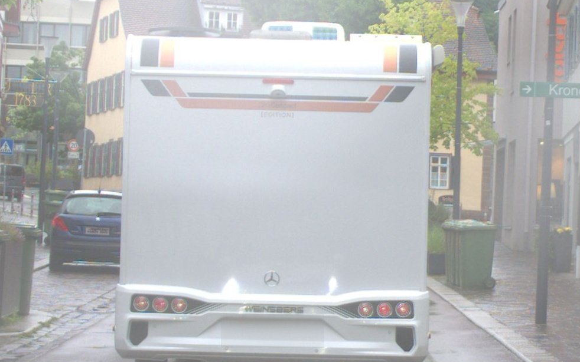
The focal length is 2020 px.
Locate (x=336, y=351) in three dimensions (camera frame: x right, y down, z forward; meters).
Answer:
(0.32, 1.18, 14.06)

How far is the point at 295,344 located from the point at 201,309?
69cm

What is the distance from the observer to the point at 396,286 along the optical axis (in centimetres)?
1417

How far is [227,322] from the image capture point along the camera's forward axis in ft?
46.2

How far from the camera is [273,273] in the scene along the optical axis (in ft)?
46.4

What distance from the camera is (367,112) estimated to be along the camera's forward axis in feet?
46.5

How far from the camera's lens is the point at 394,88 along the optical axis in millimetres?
14179

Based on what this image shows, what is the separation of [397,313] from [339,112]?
1484mm

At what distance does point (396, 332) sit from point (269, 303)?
0.90 m

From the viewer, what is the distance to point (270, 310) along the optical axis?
14.1m

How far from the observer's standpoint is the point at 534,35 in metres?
57.1

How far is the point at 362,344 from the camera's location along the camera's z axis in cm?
1407

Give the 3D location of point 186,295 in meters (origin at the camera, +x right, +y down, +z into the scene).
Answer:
(-0.72, 0.79, 14.13)

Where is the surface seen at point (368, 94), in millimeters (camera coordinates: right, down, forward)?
(549, -602, 14193)

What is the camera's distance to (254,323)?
1409cm
